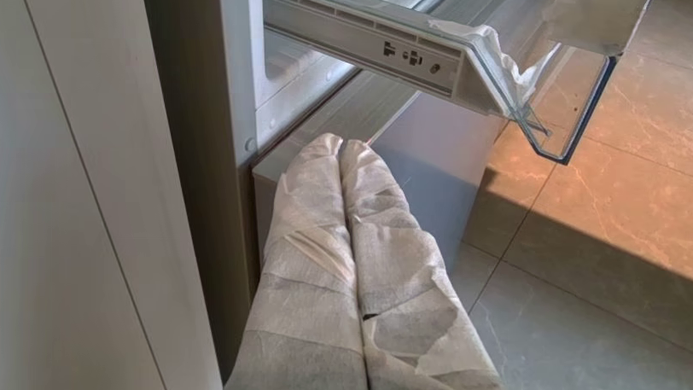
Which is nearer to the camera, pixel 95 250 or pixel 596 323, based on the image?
pixel 95 250

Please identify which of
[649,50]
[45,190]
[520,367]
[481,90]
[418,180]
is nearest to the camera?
[45,190]

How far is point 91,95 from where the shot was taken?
27.2 cm

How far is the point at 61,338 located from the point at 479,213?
1261 millimetres

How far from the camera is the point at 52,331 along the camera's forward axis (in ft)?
1.055

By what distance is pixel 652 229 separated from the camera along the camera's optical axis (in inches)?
58.69

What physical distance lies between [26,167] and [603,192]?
5.115ft

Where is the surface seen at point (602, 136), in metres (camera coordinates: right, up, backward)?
(0.746, 0.174, -1.713)

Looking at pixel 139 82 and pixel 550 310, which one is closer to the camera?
pixel 139 82

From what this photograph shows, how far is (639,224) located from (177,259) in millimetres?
1389

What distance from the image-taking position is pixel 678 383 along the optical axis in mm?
1216

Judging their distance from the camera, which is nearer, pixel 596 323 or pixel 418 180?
pixel 418 180

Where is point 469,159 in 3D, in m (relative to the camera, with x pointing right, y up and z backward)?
(0.186, 0.055, -0.876)

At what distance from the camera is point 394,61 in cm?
37.4

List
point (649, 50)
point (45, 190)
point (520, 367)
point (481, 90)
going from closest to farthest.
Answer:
point (45, 190), point (481, 90), point (520, 367), point (649, 50)

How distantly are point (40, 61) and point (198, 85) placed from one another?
12.3 centimetres

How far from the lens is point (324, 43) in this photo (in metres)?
0.400

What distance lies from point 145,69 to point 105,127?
0.040 meters

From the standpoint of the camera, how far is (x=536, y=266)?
1.387m

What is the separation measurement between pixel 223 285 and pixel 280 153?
0.152 meters

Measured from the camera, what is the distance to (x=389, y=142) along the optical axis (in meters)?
0.489

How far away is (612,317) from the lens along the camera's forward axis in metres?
1.309

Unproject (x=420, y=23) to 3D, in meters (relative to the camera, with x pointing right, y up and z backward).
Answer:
(0.046, 0.108, -0.356)
